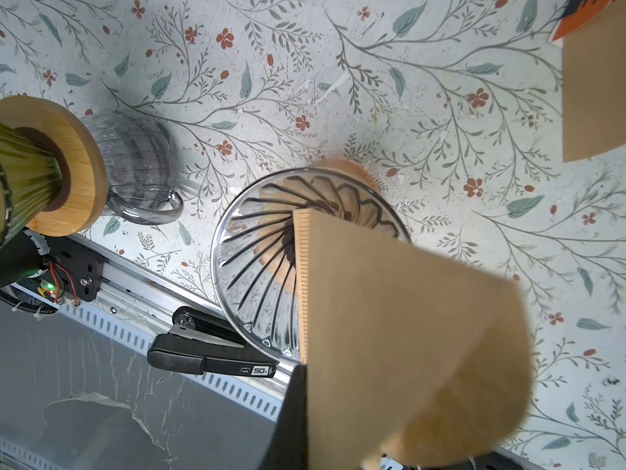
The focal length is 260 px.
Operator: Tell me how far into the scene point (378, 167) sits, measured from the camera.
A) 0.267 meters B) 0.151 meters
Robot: A)
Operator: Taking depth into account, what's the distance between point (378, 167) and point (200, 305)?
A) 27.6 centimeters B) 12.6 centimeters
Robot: A)
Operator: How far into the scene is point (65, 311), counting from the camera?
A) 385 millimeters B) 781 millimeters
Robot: A)
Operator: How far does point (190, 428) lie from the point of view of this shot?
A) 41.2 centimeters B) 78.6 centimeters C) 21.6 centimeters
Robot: A)
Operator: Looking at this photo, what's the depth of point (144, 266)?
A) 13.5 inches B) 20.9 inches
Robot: A)
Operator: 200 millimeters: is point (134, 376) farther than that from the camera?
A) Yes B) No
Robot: A)
